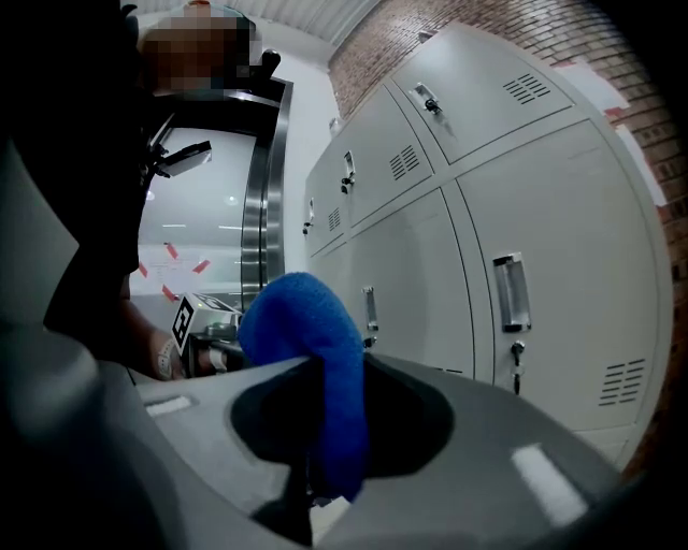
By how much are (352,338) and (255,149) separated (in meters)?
1.346

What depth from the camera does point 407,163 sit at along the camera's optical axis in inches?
11.68

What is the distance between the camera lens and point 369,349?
39.2 cm

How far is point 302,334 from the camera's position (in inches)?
3.76

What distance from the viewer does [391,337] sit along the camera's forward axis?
0.336 meters

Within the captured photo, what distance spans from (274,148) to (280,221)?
0.513 metres

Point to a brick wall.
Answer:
(527, 28)

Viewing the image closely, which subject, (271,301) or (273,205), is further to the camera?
(273,205)

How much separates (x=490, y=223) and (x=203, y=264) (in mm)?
1058

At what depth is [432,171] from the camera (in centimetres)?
25.4

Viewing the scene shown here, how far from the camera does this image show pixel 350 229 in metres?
0.461

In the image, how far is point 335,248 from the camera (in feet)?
1.727

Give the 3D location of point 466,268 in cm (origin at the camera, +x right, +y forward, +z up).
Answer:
(19.0, 21.9, 1.0)

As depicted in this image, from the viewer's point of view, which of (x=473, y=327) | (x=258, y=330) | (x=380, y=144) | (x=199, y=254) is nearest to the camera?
(x=258, y=330)

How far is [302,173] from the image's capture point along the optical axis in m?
0.804

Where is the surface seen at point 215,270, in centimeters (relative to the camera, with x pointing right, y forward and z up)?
(-65.6, 70.2, 2.2)

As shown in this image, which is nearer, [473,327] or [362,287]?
[473,327]

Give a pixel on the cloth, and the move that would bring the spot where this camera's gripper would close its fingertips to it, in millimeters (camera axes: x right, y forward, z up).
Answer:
[313, 353], offset (-12, -13, 4)

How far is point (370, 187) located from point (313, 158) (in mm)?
681
